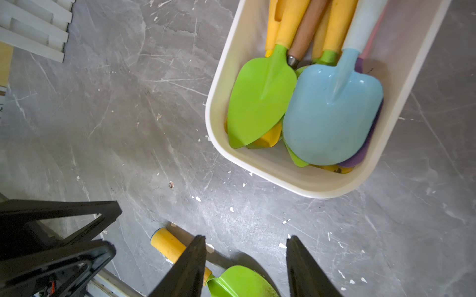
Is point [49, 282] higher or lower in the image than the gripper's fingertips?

Point [49, 282] is lower in the image.

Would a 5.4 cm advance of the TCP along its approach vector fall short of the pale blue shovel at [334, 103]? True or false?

True.

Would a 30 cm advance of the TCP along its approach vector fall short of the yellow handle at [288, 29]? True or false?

False.

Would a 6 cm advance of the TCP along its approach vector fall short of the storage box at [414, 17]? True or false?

True.

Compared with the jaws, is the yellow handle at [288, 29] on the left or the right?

Should be right.

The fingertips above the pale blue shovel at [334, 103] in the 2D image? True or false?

False.

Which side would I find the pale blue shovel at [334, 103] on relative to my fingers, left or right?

Right.

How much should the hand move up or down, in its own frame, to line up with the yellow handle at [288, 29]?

The gripper should go 11.3 cm up.

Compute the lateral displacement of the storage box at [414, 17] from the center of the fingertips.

Maybe 16.0 cm right.

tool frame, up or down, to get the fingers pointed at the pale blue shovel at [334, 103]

Shift up.

